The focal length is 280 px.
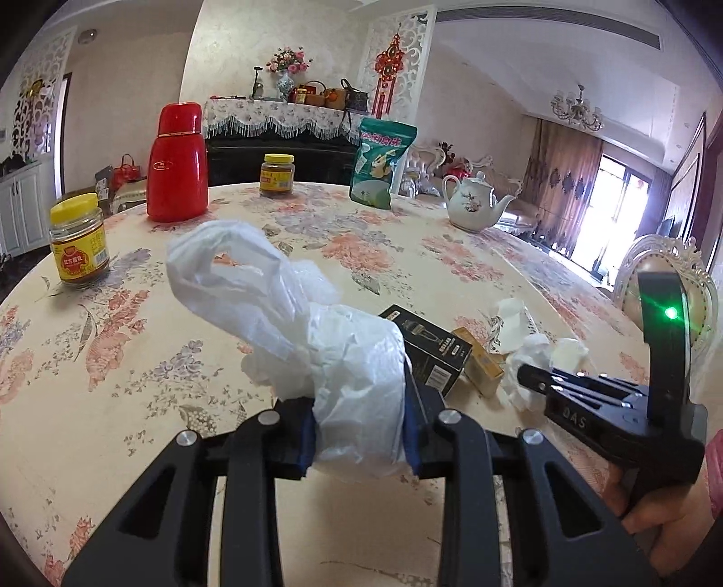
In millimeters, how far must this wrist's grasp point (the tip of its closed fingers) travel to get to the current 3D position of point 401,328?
101

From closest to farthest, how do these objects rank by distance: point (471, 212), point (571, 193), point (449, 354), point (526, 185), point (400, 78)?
1. point (449, 354)
2. point (471, 212)
3. point (400, 78)
4. point (571, 193)
5. point (526, 185)

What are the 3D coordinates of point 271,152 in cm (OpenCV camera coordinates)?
(-74.3, -121.2, 201.8)

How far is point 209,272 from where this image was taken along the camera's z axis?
3.08 inches

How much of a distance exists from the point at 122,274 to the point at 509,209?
4.838 m

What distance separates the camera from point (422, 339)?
21.9 cm

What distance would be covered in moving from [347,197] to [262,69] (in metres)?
2.184

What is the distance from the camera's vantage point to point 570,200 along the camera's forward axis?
3.947 m

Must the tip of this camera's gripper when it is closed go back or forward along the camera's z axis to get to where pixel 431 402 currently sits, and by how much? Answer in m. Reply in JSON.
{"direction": "back", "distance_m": 0.044}

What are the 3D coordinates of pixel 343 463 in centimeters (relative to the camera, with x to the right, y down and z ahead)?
(-0.5, 5.3, 7.8)

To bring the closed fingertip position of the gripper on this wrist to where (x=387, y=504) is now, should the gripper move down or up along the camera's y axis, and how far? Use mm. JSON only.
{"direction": "down", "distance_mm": 91}

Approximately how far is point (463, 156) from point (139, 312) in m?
4.540

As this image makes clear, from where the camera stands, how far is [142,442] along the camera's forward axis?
12.3cm

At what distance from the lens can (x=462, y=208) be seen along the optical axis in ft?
2.244

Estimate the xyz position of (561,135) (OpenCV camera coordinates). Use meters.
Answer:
(3.887, -3.143, 3.658)

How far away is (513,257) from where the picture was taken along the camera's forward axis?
618mm

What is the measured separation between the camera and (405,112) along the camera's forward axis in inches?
79.42

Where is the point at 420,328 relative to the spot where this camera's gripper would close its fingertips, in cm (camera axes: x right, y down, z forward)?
(5.1, -0.8, 9.9)

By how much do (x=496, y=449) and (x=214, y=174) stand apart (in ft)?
7.843

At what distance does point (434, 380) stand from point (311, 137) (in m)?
2.534

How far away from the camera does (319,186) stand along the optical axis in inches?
32.79

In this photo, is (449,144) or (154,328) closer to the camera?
(154,328)

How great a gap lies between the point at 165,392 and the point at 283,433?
0.157 m

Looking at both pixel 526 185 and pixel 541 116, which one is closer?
pixel 541 116

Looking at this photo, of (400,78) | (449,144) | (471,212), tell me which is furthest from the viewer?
(449,144)

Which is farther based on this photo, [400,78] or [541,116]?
[541,116]

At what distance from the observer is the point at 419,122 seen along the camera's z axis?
120.86 inches
